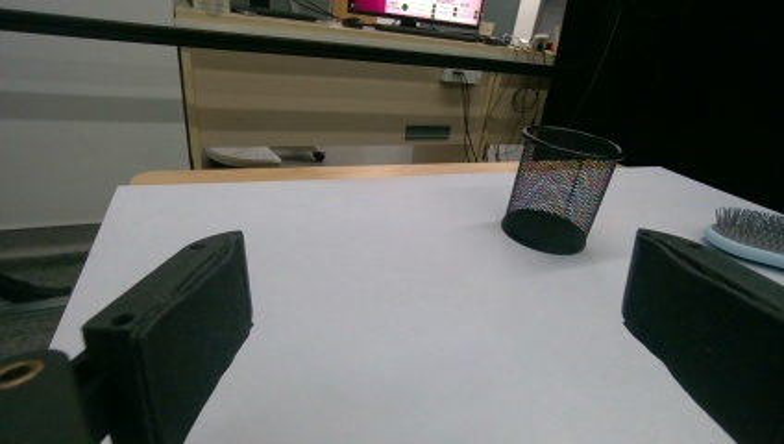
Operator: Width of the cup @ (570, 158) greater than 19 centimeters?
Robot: No
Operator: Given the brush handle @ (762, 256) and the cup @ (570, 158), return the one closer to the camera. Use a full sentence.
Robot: Of the cup @ (570, 158) and the brush handle @ (762, 256), the one nearer the lens is the cup.
